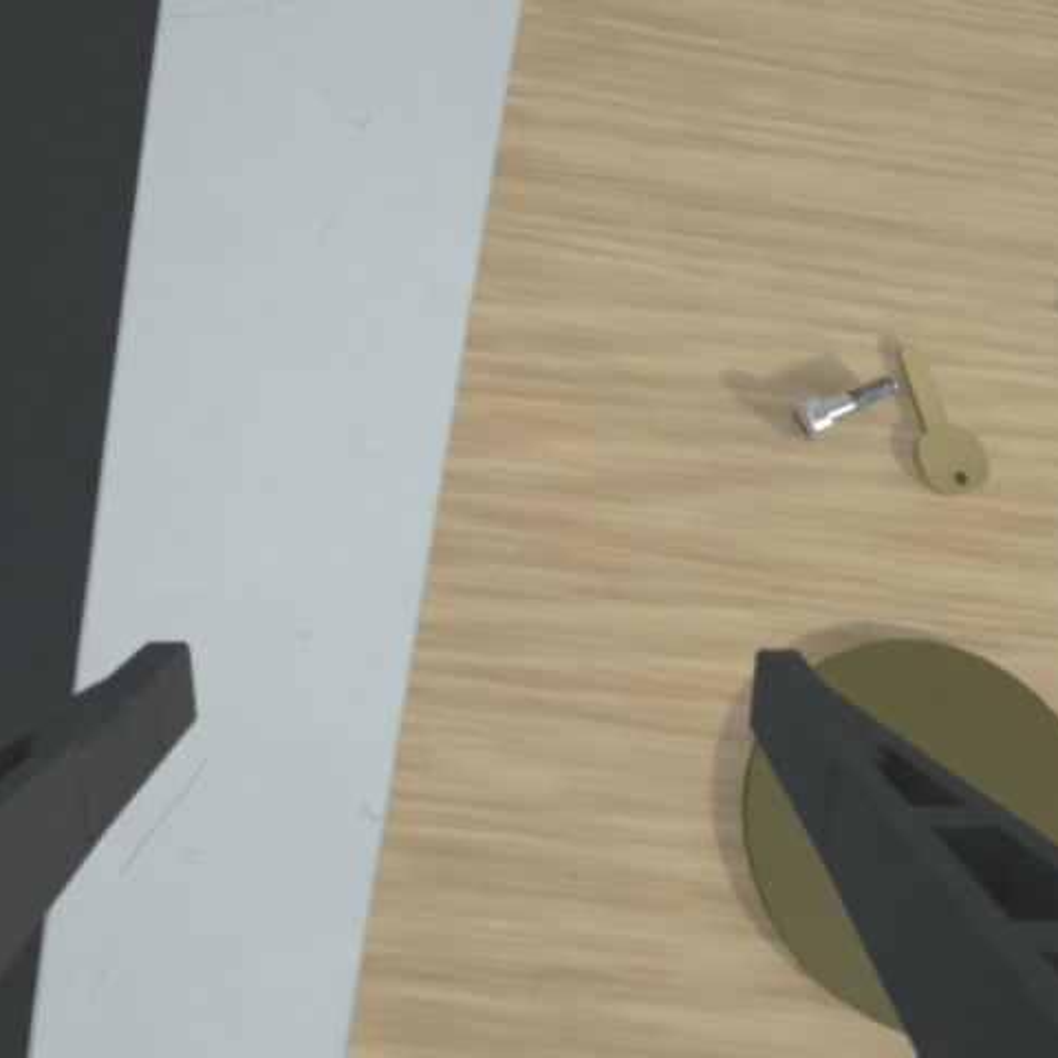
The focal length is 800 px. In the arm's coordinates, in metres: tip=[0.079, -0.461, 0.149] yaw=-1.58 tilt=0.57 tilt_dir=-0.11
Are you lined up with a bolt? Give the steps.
Bolt: pixel (818, 415)
Spot straight below the gripper: (471, 721)
Offset right in the image ≈ 0.090 m
Offset up in the image ≈ 0.080 m
Image right, in the arm's axes = (cos(yaw), sin(yaw)) = (cos(-1.58), sin(-1.58)) = (-0.009, -1.000)
Image up, in the arm's axes = (-sin(yaw), cos(yaw)) = (1.000, -0.009)
Move = offset right · image right + offset up · image up = 0.090 · (-0.009, -1.000) + 0.080 · (1.000, -0.009) = (0.079, -0.091) m
New position = tip + move = (0.079, -0.461) + (0.079, -0.091) = (0.158, -0.552) m
Length of the move = √(0.079² + (-0.091)²) = 0.121 m
Lined up (within 0.02 m)? 0.121 ≥ 0.02, so no
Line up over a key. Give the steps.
Key: pixel (940, 437)
Spot straight below the gripper: (471, 721)
Offset right in the image ≈ 0.128 m
Offset up in the image ≈ 0.078 m
Image right, in the arm's axes = (cos(yaw), sin(yaw)) = (cos(-1.58), sin(-1.58)) = (-0.009, -1.000)
Image up, in the arm's axes = (-sin(yaw), cos(yaw)) = (1.000, -0.009)
Move = offset right · image right + offset up · image up = 0.128 · (-0.009, -1.000) + 0.078 · (1.000, -0.009) = (0.077, -0.129) m
New position = tip + move = (0.079, -0.461) + (0.077, -0.129) = (0.156, -0.590) m
Length of the move = √(0.077² + (-0.129)²) = 0.150 m
Lined up to begin with (within 0.02 m)? 0.150 ≥ 0.02, so no
